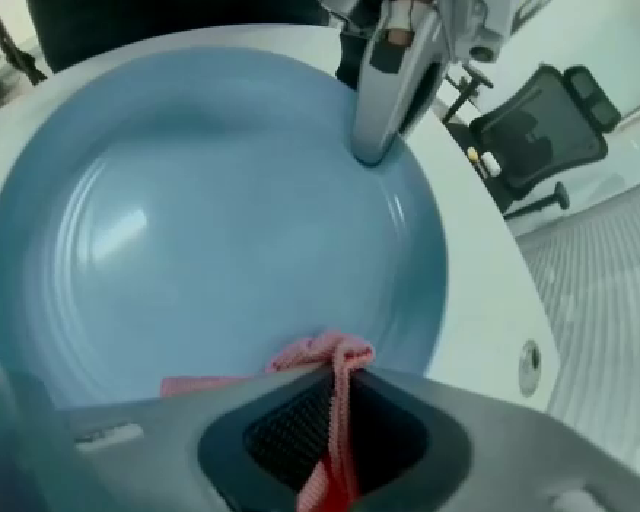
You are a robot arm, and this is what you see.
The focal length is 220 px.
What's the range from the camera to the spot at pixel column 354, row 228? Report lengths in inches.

Close to 5.6 in.

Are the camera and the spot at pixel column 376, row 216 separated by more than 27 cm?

no

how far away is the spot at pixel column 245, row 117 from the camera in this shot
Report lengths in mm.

Approximately 138 mm.

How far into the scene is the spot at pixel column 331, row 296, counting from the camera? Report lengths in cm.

Roughly 13.2 cm.

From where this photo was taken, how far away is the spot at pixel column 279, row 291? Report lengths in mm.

Its depth is about 129 mm.

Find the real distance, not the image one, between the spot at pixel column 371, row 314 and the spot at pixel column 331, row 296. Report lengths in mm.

It's about 26 mm.

